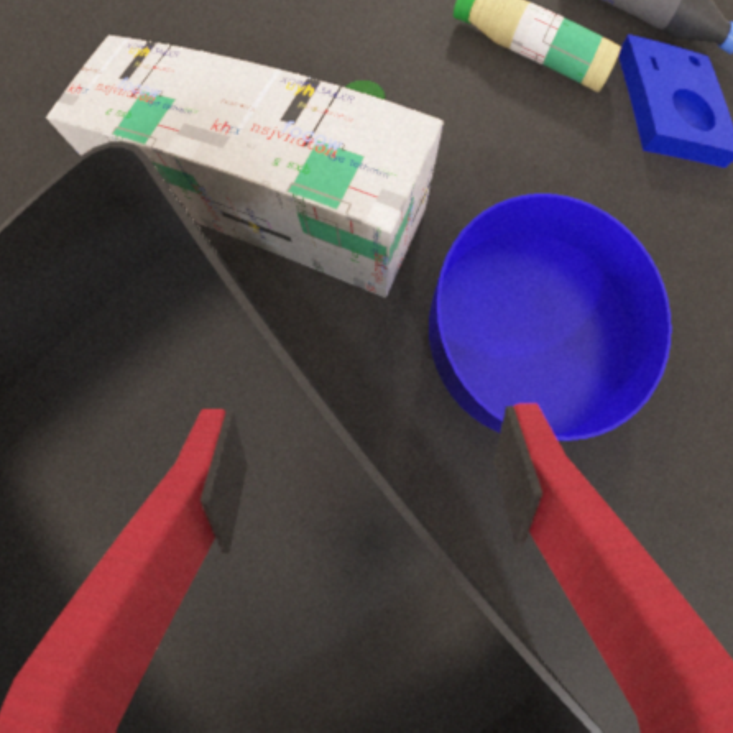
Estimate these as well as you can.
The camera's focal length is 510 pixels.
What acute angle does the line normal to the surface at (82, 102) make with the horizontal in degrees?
90
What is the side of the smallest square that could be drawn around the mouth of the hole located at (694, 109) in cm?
4.2
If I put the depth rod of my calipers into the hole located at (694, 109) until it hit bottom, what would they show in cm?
1.1
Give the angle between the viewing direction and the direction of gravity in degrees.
9
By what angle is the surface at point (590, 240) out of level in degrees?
88
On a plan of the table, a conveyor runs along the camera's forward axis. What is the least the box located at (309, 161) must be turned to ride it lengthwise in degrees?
62
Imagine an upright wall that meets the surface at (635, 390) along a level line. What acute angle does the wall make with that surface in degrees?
1
